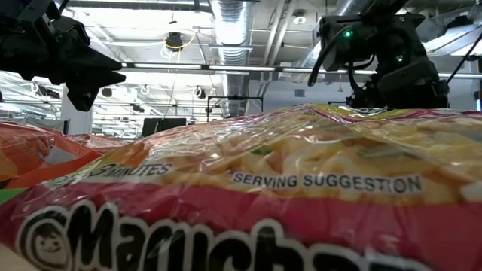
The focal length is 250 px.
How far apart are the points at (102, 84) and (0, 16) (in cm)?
16.0
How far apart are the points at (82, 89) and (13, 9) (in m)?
0.143
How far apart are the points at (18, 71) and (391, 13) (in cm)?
56.0
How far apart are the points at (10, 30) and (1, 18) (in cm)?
1.9
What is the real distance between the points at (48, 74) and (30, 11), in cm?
9.7
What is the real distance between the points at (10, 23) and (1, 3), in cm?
2.7
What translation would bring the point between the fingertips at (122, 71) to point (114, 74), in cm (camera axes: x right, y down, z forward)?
-1.7, 0.3, 0.7
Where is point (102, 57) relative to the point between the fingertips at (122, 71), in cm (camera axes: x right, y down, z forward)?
-2.1, -1.6, -2.1
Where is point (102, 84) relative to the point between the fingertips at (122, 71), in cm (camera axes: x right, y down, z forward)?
-3.4, 1.9, 0.5
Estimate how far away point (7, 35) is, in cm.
35.7
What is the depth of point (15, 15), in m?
0.367
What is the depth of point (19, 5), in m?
0.371
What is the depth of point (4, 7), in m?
0.357
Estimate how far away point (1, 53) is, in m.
0.349
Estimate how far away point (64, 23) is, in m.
0.390
